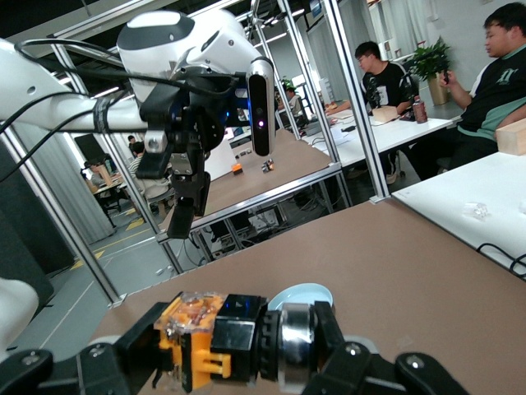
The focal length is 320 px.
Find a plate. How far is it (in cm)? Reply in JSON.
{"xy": [309, 292], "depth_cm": 87.1}
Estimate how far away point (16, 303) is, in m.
0.617
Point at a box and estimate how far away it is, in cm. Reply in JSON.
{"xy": [512, 135], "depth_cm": 117.8}
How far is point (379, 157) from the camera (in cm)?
120.6
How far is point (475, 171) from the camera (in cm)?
119.1
